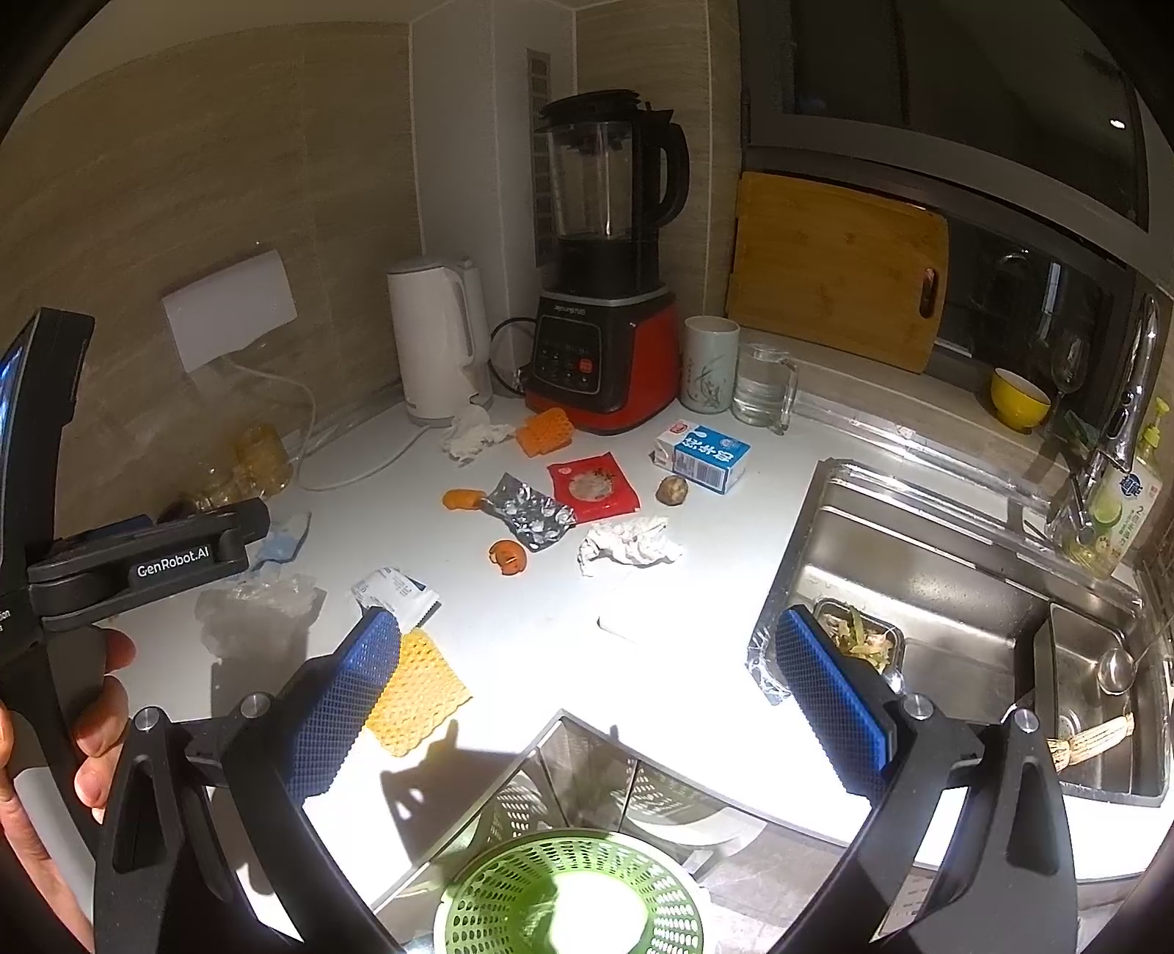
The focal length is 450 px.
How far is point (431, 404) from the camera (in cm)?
65.6
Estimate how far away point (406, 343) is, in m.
0.609
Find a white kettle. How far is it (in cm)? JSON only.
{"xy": [438, 303], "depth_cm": 56.8}
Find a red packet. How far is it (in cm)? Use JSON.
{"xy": [593, 485], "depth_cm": 53.6}
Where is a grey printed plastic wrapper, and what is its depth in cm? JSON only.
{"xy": [536, 518], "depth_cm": 49.5}
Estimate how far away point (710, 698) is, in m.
0.322
